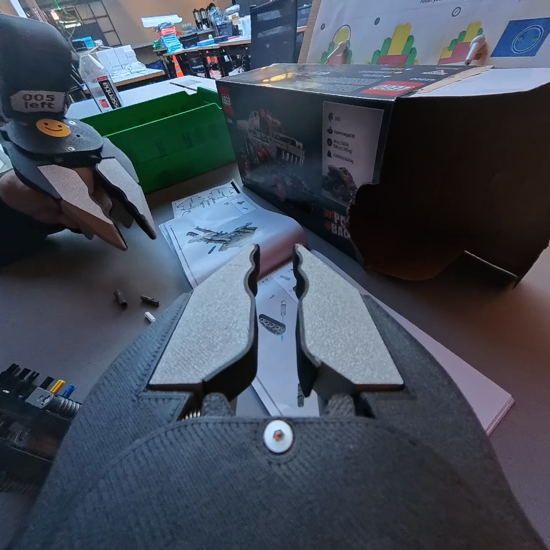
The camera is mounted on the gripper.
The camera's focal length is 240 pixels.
So how far away from us is the point at (x=18, y=52) in this picture in millimetres?
It's 181 mm away.
How far away from the viewer does the point at (x=296, y=225) sit in millimetres?
It's 259 mm away.
Estimate the distance between the camera and the point at (x=318, y=322). I need it in millimetres.
It's 82 mm away.
Give me the range from the camera to the point at (x=123, y=271). I need it in millimetres.
Close to 298 mm.
